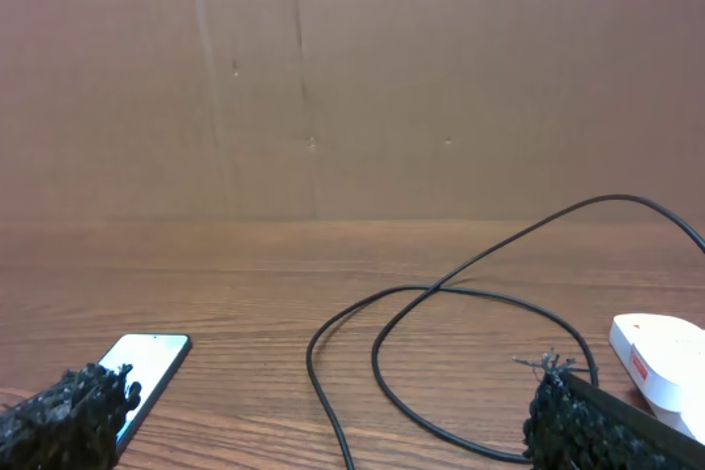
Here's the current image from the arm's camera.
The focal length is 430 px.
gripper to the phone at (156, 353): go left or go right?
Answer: Compared with the jaws, the phone at (156, 353) is off to the left.
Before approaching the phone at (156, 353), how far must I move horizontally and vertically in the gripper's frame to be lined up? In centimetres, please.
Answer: Aligning the claw with the phone at (156, 353) in the tool frame takes 16.5 cm to the left and 19.1 cm down.
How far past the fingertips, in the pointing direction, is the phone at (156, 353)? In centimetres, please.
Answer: Only counting the approach direction, the phone at (156, 353) is forward of the fingertip plane by 23.5 cm.
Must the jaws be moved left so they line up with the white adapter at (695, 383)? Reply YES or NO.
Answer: NO
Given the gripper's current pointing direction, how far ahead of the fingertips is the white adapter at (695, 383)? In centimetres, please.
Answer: The gripper's remaining advance to be level with the white adapter at (695, 383) is 12.4 cm.
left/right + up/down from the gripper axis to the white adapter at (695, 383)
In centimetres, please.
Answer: To line the gripper up with the white adapter at (695, 383) in its own frame, it should move 21.9 cm to the right and 11.8 cm down.
